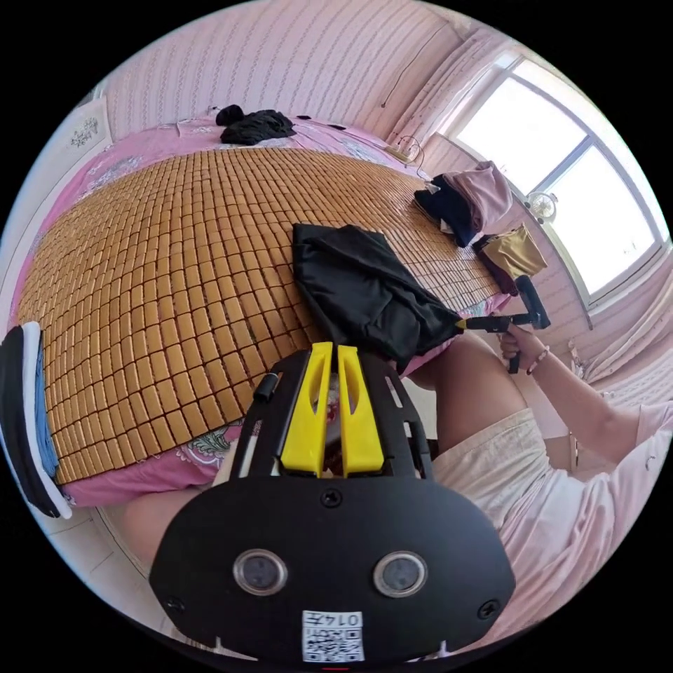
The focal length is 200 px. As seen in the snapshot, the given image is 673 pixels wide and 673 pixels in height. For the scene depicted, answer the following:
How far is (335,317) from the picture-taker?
10.40 inches

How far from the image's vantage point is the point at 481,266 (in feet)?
2.026

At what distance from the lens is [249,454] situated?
61 mm

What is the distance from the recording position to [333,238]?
31.4 cm

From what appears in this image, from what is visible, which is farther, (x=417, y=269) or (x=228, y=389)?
(x=417, y=269)

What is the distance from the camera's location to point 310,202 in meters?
0.379

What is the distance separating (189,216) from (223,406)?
1.127ft

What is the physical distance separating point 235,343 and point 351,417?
0.196m

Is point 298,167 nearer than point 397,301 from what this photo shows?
No

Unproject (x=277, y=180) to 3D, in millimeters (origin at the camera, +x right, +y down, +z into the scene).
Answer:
(-152, -405, 376)

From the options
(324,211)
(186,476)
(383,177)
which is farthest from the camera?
(383,177)

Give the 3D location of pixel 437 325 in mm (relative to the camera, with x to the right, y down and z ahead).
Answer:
(178, -34, 332)

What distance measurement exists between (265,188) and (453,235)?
2.024ft

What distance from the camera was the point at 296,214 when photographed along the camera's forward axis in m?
0.347

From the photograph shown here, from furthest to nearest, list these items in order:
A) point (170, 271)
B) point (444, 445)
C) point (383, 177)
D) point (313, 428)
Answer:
1. point (383, 177)
2. point (444, 445)
3. point (170, 271)
4. point (313, 428)

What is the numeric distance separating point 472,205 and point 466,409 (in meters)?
0.633

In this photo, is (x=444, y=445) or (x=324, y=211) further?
(x=324, y=211)

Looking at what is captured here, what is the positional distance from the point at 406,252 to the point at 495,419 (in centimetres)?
39.8

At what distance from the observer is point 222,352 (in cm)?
21.0

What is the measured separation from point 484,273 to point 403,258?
44.7 cm

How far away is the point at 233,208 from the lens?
29.4 centimetres

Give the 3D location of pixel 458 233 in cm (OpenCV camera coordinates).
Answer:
(40.6, -37.6, 53.4)

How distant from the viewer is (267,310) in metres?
0.250
